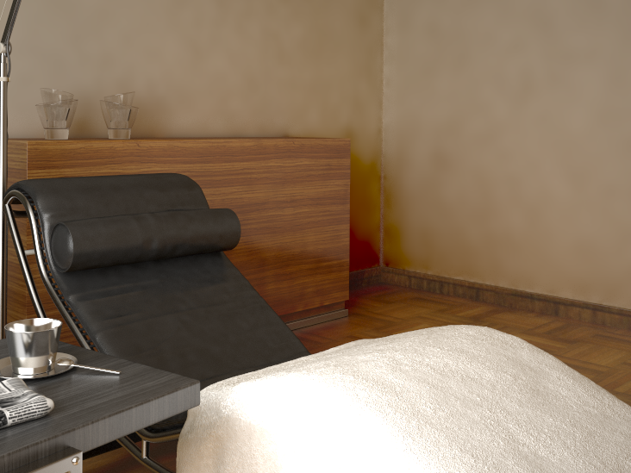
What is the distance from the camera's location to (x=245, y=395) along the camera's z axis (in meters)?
1.48

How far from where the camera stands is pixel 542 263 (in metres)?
4.00

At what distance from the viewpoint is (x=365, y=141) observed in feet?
14.9

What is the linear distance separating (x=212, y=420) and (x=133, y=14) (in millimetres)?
2319

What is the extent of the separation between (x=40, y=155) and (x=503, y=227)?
2490mm

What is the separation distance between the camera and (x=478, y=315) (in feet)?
13.0

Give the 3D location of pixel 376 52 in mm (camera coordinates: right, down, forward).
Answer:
(370, -1111, 4531)

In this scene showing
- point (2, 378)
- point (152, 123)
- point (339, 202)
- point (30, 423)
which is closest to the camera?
point (30, 423)

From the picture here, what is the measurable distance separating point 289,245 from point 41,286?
3.93 ft

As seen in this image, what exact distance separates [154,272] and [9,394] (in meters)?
0.97

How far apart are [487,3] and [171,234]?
2643mm

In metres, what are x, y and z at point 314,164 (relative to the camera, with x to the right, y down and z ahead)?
(-0.01, -0.34, 3.62)

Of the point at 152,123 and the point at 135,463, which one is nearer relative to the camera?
the point at 135,463

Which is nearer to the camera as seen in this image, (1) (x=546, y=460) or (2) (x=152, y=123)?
(1) (x=546, y=460)

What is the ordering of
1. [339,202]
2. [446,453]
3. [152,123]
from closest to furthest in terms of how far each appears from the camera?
[446,453], [152,123], [339,202]

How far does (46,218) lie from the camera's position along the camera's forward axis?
81.0 inches

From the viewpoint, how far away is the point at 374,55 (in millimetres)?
4520

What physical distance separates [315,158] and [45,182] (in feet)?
5.50

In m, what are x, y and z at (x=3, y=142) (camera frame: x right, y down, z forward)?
(-0.94, -0.28, 2.27)

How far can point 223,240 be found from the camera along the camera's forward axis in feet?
7.54

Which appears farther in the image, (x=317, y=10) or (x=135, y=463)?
(x=317, y=10)

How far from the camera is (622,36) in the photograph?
11.7 ft

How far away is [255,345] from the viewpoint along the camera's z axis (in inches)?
82.8
